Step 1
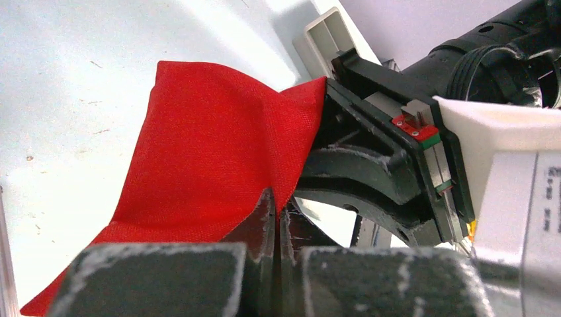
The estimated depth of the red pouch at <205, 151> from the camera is 144 millimetres.
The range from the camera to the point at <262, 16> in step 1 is 450 millimetres.
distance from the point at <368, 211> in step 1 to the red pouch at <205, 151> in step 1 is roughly 88 millimetres
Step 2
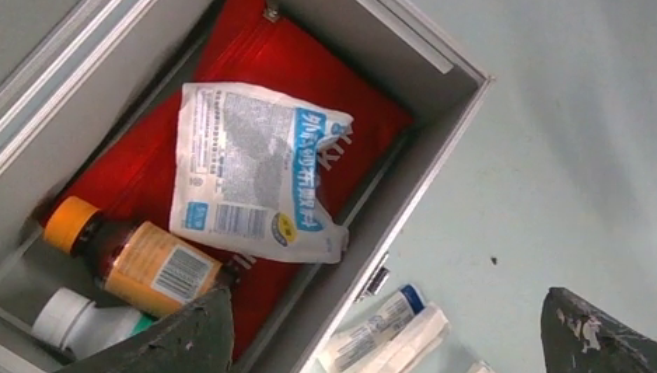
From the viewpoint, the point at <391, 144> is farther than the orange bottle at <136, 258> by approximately 83 millimetres.
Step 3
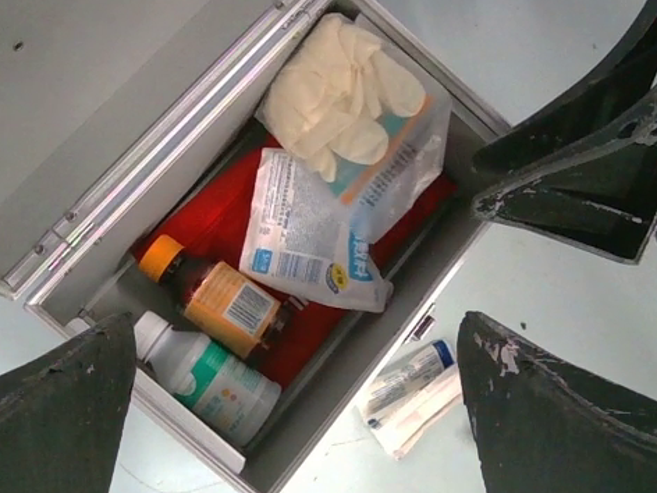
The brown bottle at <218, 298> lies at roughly 365 millimetres from the camera.
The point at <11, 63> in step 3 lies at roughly 227 millimetres from the camera.
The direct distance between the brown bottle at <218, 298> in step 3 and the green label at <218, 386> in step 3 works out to 53 millimetres.
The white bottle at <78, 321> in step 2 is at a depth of 328 millimetres.
